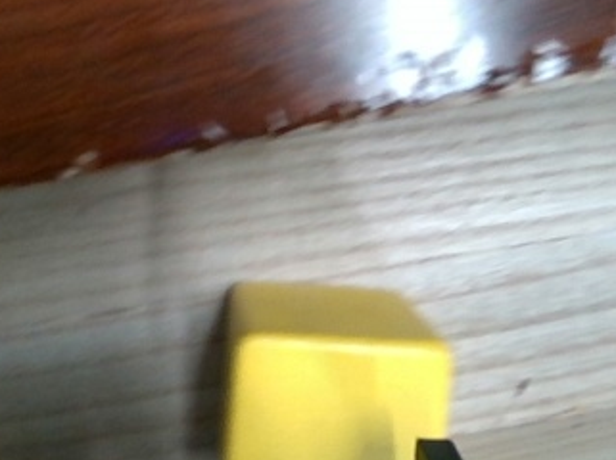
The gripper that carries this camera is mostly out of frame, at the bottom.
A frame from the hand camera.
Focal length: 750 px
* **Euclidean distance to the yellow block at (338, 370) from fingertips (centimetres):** 4
